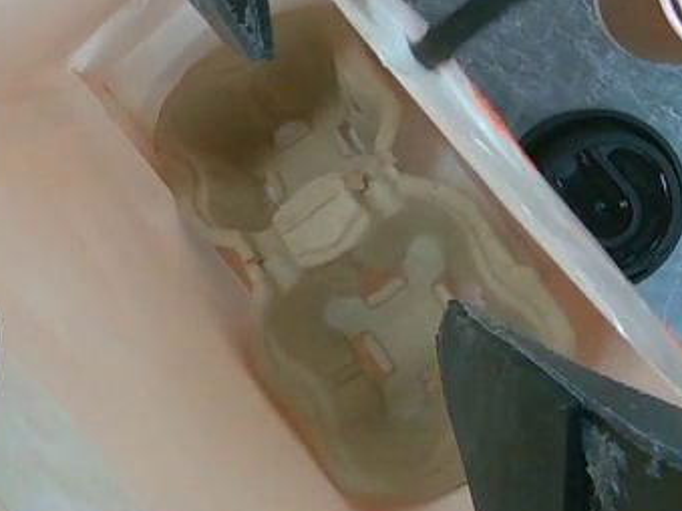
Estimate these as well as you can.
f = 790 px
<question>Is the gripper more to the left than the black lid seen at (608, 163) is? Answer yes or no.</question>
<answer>yes</answer>
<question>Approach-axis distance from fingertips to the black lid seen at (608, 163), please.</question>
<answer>6.7 in</answer>
